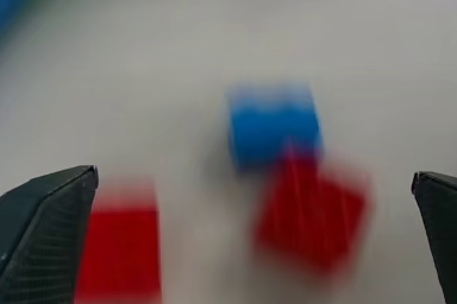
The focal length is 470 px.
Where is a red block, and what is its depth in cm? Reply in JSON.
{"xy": [311, 211], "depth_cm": 15.1}
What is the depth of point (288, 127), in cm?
17.4
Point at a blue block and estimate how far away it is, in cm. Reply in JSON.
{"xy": [273, 124], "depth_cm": 17.5}
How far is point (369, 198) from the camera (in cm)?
15.4
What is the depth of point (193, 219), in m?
0.168
